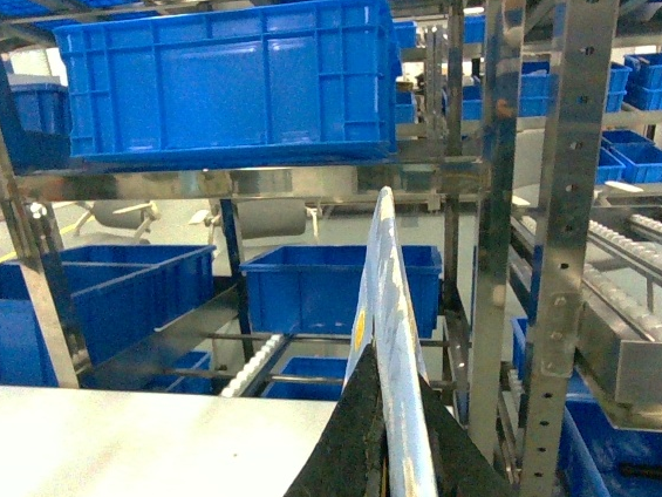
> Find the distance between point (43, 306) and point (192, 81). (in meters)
Around 0.419 m, point to point.
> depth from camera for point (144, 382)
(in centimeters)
That's 98.1 cm.
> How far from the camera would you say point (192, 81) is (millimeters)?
579 mm.
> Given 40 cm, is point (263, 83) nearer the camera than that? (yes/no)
no
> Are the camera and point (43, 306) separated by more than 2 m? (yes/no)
no
